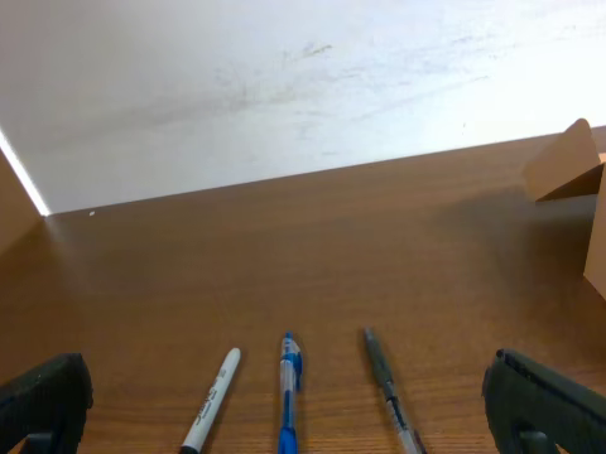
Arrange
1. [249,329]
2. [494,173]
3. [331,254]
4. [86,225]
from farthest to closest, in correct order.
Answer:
[86,225] > [494,173] > [331,254] > [249,329]

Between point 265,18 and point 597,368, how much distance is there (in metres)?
0.502

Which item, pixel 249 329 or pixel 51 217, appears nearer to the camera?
pixel 249 329

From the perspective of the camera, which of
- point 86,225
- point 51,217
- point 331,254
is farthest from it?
point 51,217

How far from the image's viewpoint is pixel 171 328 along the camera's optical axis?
0.379 m

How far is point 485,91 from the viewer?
552 mm

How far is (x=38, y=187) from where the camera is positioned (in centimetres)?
68.2

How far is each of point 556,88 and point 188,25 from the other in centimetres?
49.1

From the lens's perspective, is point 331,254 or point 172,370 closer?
point 172,370

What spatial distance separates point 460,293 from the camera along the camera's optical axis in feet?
1.125

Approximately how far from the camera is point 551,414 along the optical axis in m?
0.074

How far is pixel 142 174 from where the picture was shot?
65.6cm

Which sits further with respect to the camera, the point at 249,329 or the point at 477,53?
the point at 477,53

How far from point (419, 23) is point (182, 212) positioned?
0.409 m

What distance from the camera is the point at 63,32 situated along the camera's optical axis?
0.548 meters

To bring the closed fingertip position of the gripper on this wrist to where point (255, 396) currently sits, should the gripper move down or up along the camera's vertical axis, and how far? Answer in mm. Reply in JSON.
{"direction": "down", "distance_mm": 89}

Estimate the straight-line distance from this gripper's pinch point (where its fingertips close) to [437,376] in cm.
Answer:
21.8

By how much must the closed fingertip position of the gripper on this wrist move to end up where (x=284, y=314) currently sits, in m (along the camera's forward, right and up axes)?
(0.270, -0.013, -0.044)

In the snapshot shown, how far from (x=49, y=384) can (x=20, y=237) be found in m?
0.702

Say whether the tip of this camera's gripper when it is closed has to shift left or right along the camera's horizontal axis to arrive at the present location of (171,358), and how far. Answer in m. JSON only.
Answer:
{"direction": "left", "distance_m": 0.109}

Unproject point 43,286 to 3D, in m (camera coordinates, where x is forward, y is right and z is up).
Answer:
(0.496, -0.321, -0.074)

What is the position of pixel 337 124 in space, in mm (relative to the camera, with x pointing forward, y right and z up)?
(590, 49, 148)

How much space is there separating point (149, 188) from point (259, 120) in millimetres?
222

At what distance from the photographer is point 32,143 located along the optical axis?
0.640 metres

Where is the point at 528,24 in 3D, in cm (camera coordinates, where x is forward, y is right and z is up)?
(50.8, 27.7, 25.0)

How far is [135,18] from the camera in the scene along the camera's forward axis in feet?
1.751
